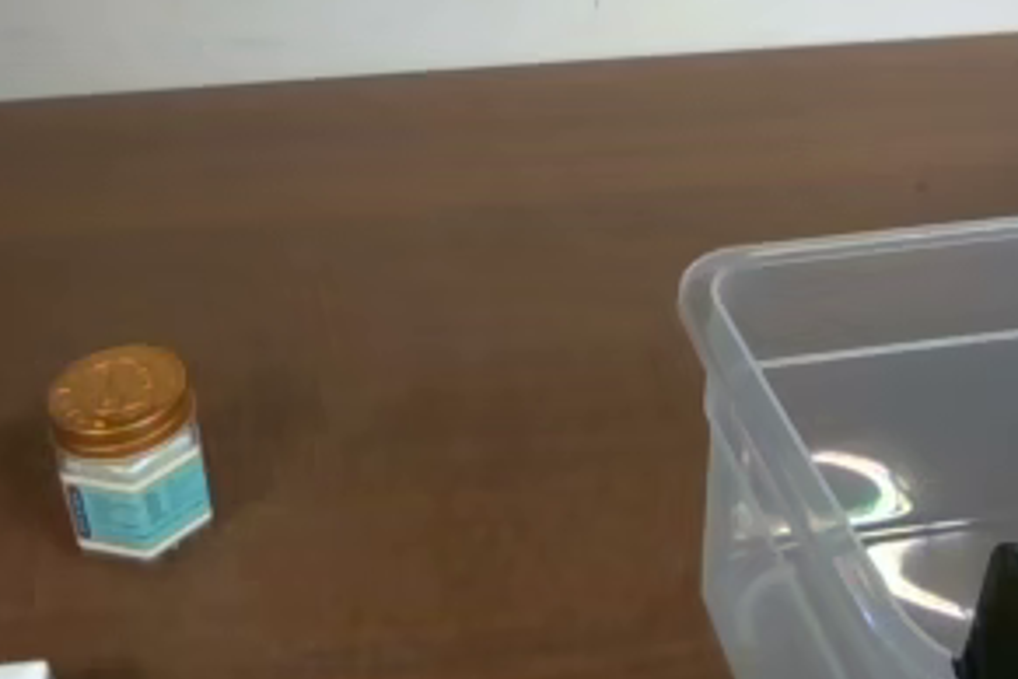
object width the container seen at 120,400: 0.04m
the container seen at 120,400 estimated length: 0.06m
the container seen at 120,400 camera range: 0.31m
